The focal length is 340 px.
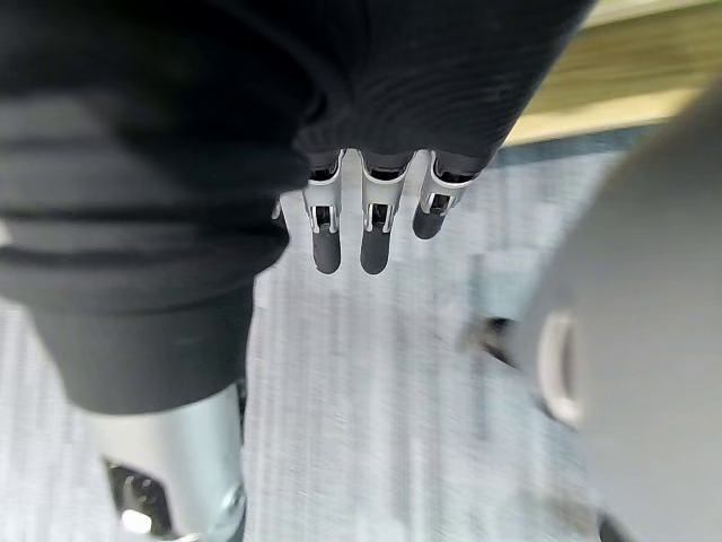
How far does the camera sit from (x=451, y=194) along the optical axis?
0.463ft

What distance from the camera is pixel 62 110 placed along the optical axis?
37 millimetres

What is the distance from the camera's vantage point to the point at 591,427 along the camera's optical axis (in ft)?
0.316

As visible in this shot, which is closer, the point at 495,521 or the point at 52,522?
the point at 495,521

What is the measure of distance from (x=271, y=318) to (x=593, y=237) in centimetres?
65.4

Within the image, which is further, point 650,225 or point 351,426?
point 351,426

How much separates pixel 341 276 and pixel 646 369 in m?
0.581

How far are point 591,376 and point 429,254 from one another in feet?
1.674

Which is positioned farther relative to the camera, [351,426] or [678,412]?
[351,426]

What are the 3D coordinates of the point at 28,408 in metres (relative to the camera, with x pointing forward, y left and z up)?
(0.976, 0.924, -0.356)

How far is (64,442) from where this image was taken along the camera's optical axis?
0.894 metres

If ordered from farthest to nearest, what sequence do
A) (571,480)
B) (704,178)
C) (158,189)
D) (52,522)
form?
(52,522) > (571,480) > (704,178) > (158,189)

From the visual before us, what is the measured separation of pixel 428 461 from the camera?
1.800ft

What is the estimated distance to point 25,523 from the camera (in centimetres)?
92.0

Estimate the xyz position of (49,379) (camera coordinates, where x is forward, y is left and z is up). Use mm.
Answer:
(955, 843, -268)

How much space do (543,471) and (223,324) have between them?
583 millimetres

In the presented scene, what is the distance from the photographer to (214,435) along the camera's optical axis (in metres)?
0.060

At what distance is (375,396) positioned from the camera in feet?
1.953

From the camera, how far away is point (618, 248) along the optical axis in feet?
0.276

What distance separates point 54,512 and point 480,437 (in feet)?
3.573

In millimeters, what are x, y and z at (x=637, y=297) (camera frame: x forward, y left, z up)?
(79, -66, -3)

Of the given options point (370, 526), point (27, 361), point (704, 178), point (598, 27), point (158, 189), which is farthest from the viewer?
point (27, 361)

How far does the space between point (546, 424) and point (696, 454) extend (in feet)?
1.637
